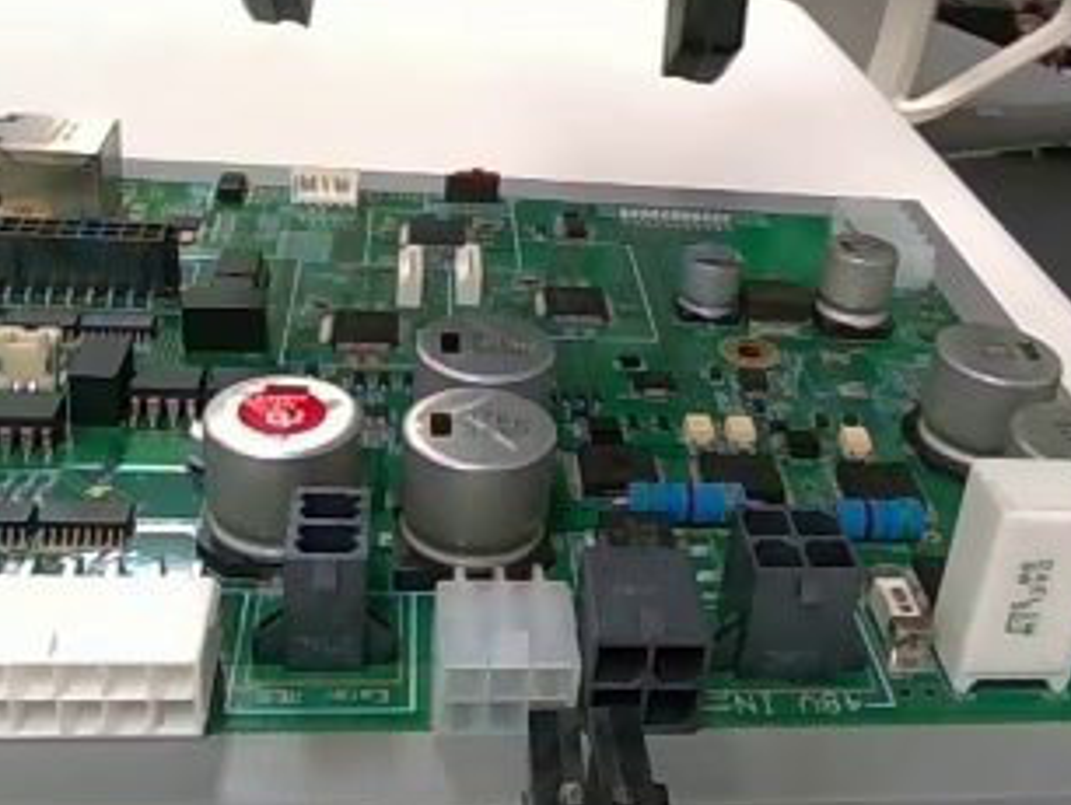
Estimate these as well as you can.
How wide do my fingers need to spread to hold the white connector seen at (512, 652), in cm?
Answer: Approx. 1.5 centimeters
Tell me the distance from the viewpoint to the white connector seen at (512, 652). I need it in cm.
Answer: Approx. 13.7 centimeters
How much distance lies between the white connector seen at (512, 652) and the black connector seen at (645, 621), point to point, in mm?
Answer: Approx. 14 millimeters
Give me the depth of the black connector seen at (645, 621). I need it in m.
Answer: Approx. 0.139 meters
